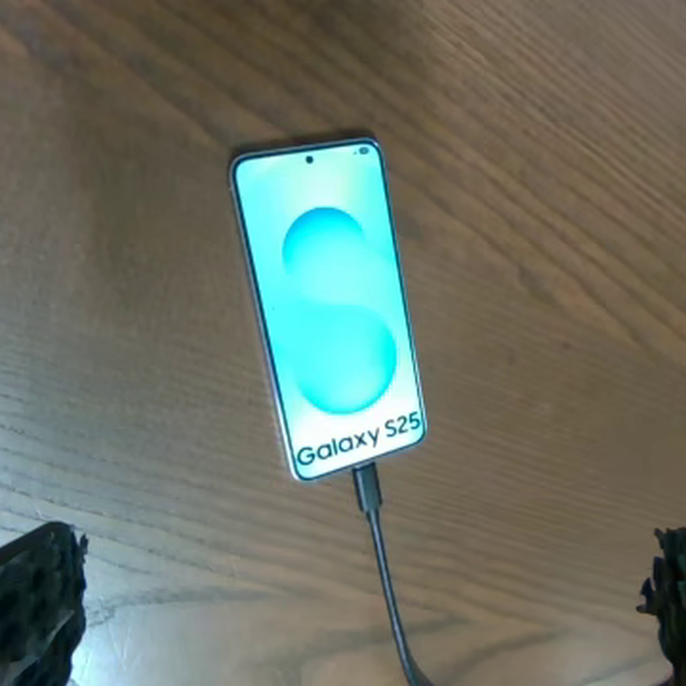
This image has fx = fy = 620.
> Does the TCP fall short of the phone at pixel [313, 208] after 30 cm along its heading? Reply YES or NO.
NO.
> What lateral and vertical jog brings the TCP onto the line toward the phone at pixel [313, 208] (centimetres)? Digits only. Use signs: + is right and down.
[-2.3, -0.7]
